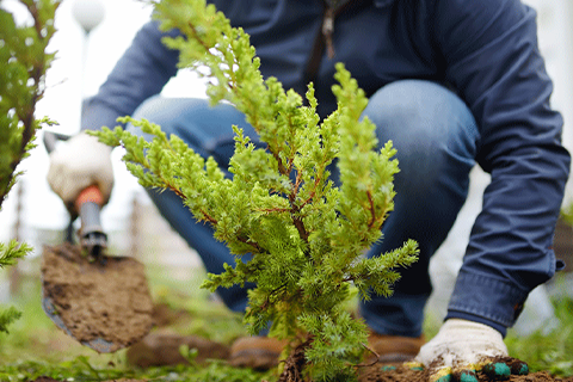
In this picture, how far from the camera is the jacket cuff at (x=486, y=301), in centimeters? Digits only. 77.1
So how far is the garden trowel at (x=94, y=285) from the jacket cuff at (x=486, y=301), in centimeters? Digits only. 55.5
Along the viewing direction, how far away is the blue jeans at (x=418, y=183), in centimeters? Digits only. 84.3
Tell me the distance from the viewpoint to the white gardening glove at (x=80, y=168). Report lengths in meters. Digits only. 0.861
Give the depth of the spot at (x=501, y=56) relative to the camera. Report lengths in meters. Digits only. 0.829
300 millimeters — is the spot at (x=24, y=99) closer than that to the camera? nope
